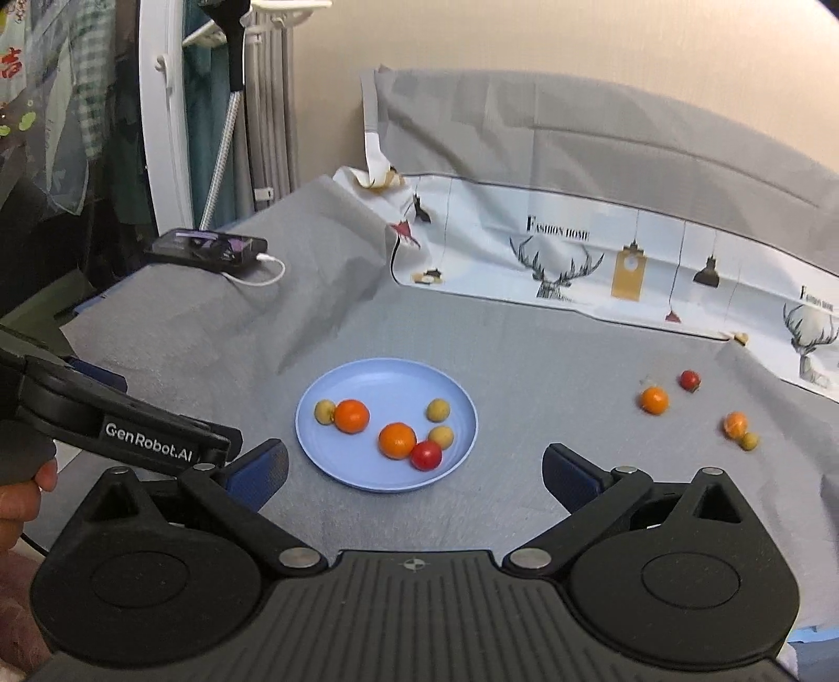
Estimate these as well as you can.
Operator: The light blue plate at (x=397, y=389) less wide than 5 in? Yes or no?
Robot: No
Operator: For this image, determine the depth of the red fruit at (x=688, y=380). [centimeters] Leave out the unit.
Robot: 49.0
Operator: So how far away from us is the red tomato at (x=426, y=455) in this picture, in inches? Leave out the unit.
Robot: 14.9
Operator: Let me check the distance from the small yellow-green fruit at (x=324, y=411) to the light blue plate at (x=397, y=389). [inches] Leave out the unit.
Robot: 3.9
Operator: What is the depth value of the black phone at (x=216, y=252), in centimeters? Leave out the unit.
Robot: 41.5
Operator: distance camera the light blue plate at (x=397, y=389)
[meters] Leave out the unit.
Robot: 0.480
